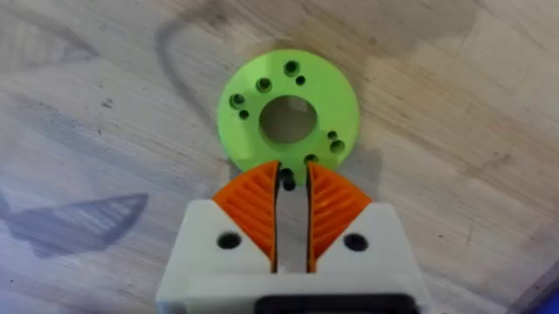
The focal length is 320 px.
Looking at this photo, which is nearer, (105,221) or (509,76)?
(509,76)

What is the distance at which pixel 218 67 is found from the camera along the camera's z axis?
0.205 m

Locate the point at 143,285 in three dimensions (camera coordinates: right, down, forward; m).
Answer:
(-0.120, 0.114, 0.274)

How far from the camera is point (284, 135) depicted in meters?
0.221

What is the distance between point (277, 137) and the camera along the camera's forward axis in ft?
0.725

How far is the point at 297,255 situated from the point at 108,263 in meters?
0.156

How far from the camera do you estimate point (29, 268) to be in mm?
264

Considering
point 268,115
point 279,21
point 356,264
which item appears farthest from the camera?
point 268,115

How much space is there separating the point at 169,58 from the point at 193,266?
0.134 meters

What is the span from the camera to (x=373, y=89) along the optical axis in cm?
21.3

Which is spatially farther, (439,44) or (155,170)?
(155,170)

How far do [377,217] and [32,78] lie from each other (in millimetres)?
228

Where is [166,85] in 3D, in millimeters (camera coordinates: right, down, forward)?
(-76, -44, 209)

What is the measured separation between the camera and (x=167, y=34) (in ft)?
0.647

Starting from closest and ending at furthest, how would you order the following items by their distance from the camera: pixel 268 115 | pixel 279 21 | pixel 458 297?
pixel 279 21
pixel 268 115
pixel 458 297

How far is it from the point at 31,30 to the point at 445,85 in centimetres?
26.4

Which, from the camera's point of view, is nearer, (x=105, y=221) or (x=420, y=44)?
(x=420, y=44)

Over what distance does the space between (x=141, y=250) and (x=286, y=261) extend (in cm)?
11.9

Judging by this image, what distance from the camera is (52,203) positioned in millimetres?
241

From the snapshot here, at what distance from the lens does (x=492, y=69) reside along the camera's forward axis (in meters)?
0.210

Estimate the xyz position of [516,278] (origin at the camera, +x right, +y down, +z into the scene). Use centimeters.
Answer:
(20.5, 11.1, 28.0)

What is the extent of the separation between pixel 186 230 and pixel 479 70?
0.674 ft

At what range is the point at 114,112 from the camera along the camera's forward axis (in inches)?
8.46
